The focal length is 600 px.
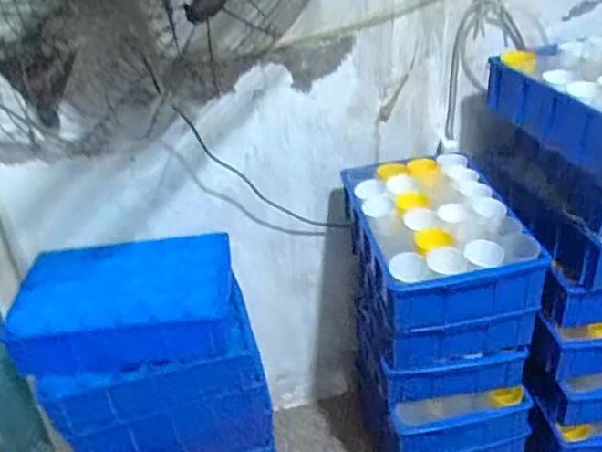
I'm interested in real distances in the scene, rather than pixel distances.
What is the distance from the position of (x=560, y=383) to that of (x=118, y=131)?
0.977m

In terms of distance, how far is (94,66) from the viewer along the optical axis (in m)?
1.124

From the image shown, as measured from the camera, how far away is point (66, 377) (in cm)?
110.8

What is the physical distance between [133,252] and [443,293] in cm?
64.8

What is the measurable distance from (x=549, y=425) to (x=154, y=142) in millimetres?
968

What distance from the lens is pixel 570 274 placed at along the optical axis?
3.421 ft

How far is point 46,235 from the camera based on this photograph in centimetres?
127.6

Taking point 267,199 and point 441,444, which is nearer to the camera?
point 441,444

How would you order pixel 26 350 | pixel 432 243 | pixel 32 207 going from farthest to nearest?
pixel 32 207
pixel 26 350
pixel 432 243

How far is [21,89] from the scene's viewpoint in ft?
3.739

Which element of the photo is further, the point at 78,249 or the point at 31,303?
the point at 78,249

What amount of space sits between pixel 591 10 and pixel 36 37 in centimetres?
124.5

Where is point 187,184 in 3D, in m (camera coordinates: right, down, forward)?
(-0.240, -0.086, 1.285)

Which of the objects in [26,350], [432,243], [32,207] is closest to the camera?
[432,243]

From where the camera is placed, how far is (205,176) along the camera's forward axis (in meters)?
1.269

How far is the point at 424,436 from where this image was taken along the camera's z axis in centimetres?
111.9

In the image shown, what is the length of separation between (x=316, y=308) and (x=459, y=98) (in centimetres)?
59.9

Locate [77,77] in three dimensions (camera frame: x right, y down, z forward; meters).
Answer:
(-0.416, -0.276, 1.150)

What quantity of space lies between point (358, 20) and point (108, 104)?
0.525 meters

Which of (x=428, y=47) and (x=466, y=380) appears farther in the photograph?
(x=428, y=47)

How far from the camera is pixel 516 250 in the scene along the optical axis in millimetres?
958

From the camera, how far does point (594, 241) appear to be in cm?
101.3

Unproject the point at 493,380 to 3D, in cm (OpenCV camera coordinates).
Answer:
(35.9, 28.7, 108.7)
